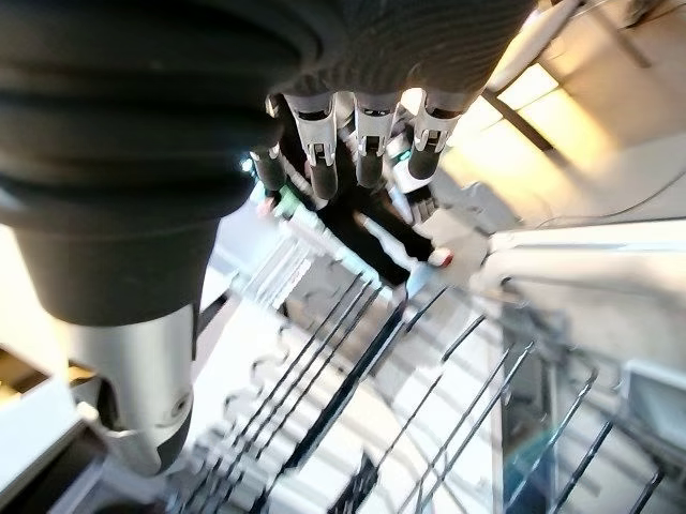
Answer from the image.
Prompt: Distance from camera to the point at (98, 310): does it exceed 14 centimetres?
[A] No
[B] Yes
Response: A

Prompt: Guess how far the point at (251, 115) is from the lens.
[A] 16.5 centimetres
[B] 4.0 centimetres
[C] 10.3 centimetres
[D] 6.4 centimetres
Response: D

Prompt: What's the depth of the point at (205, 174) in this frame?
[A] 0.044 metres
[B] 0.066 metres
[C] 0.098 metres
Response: B

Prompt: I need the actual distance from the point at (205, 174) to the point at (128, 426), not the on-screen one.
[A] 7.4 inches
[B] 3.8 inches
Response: B

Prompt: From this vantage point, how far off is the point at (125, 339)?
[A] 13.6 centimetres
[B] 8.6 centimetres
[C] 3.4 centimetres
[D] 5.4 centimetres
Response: B

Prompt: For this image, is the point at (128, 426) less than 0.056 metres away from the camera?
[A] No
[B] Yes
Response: A

